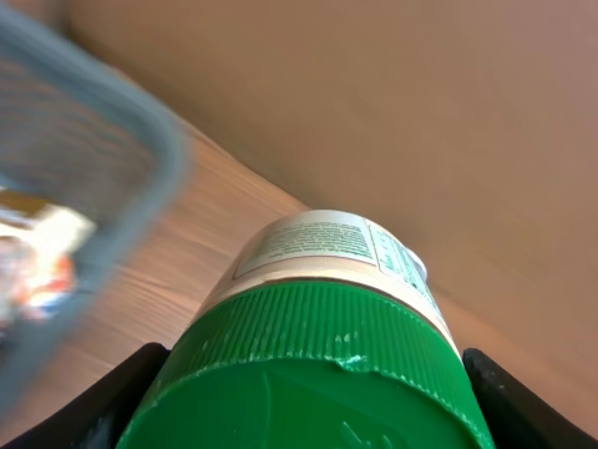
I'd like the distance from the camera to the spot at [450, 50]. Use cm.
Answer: The spot at [450, 50] sits about 45.6 cm away.
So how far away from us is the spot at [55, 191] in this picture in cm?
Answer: 50.4 cm from the camera.
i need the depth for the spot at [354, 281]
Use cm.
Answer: Depth: 8.3 cm.
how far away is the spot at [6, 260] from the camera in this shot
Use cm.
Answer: Estimated at 43.7 cm.
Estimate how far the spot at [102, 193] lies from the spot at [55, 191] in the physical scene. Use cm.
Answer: That's roughly 8.4 cm.
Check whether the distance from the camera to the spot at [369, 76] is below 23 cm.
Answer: No
